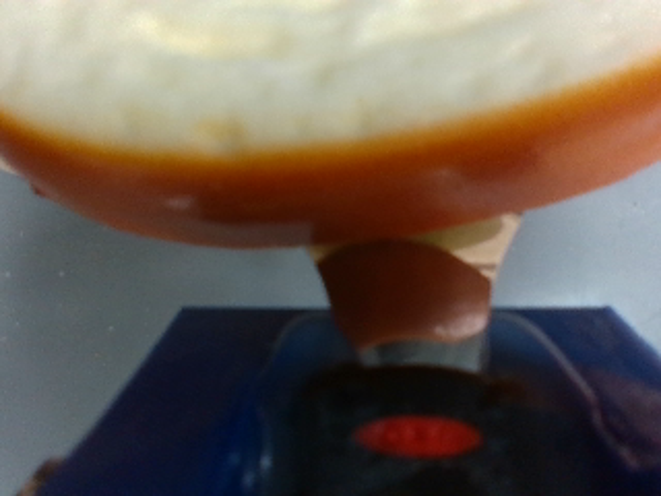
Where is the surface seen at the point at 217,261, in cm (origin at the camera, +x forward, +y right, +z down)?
(11.5, -2.2, 0.3)

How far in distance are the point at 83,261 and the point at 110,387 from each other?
24mm

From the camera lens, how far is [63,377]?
115 millimetres

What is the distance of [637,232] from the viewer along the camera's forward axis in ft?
0.39

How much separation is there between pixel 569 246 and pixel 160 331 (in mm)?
78

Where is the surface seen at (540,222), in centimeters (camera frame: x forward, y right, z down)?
(12.1, 3.8, -0.5)

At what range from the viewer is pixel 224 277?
0.12 metres

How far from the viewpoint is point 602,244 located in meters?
0.12

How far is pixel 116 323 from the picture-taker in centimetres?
11.6

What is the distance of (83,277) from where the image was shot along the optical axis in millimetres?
117

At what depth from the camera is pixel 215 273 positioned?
115 mm

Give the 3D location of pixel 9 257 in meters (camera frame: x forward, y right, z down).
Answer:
(0.118, -0.062, 0.002)

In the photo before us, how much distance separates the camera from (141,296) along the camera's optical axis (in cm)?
11.6

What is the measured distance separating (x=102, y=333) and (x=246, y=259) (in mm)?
30

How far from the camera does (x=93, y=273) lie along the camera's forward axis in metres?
0.12

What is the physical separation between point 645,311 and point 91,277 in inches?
4.03
